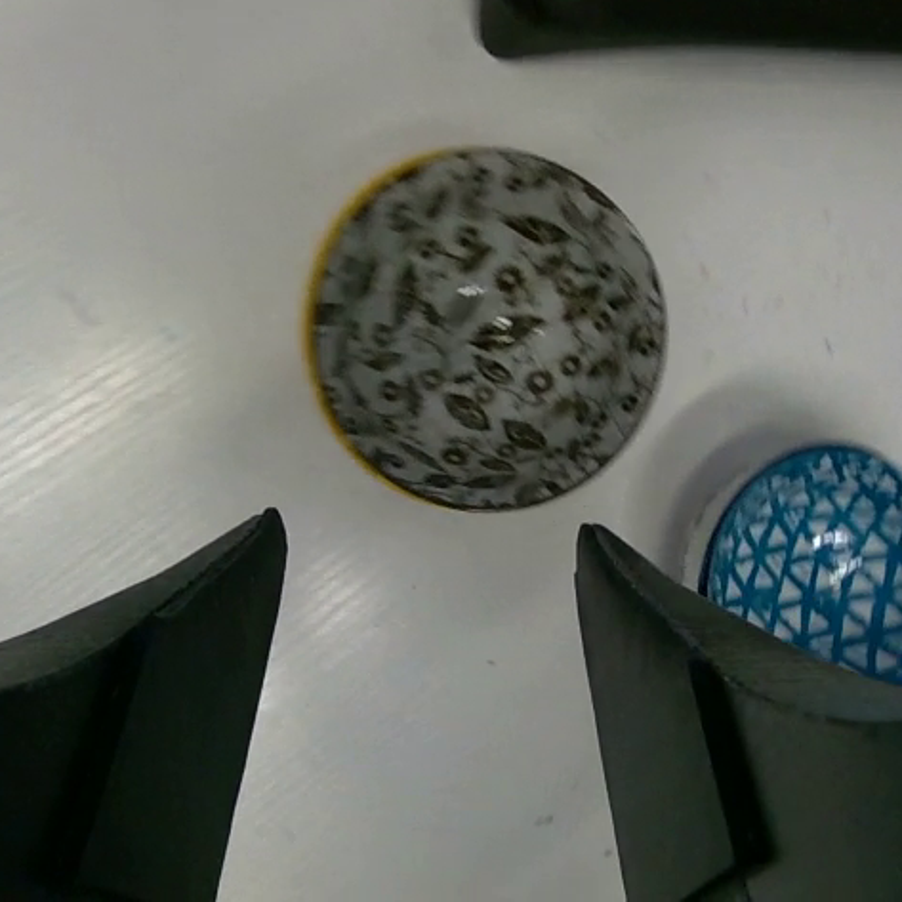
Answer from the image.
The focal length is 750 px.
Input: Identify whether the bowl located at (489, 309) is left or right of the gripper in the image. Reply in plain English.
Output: Right!
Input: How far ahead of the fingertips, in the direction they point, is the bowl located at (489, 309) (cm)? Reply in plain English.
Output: Close to 14.4 cm.
